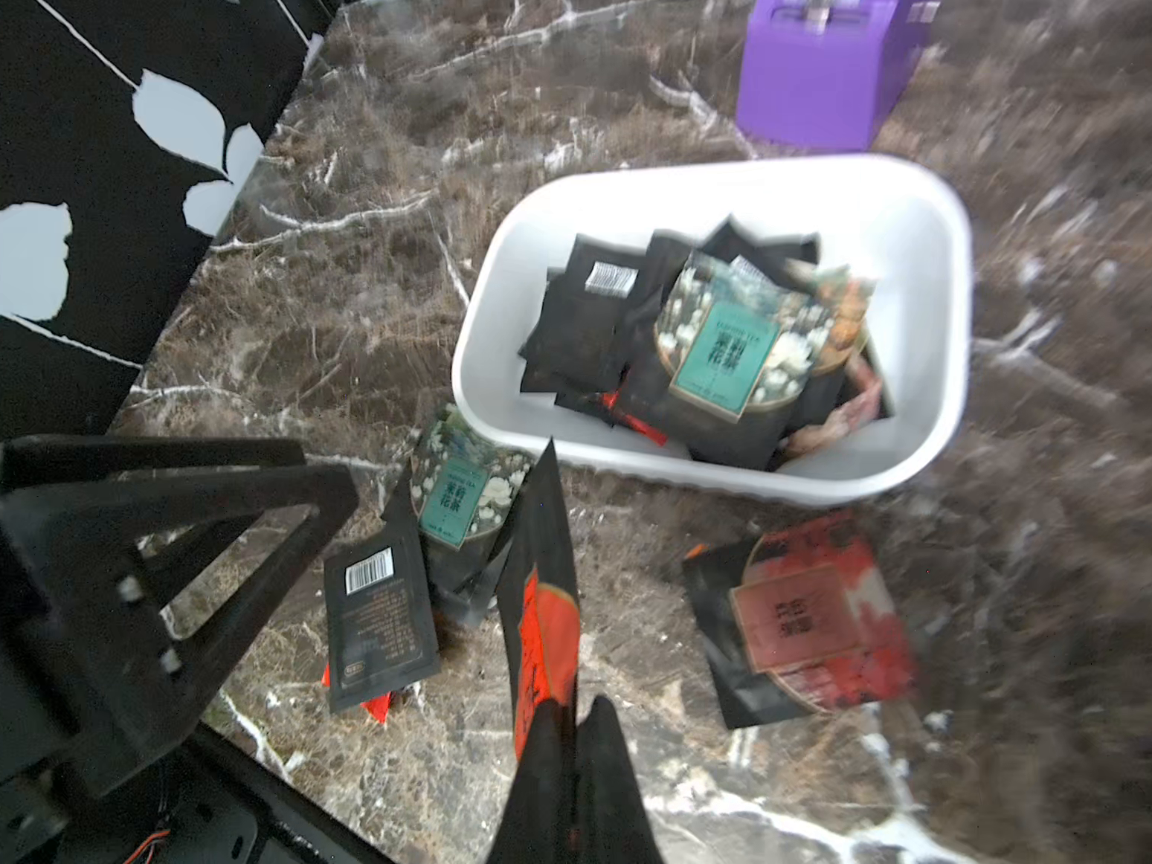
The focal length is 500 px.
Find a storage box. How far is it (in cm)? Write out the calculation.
Pixel: (883, 211)
Edges: (467, 315), (970, 335)
Apparent span = √((970 − 467)² + (335 − 315)²) = 503 px
Physical span ≈ 24.4 cm
Distance from the camera = focal length × physical span / apparent span = 500 × 24.4 / 503 = 24.3 cm
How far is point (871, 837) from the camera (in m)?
0.21
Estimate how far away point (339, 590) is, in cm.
31.8
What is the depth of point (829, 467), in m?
0.25
